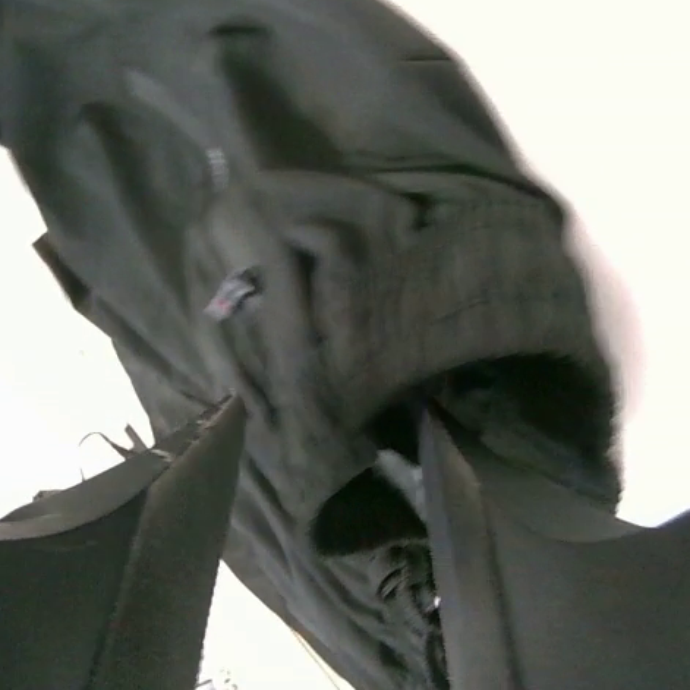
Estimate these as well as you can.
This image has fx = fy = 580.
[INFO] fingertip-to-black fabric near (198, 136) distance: 13.0 cm.
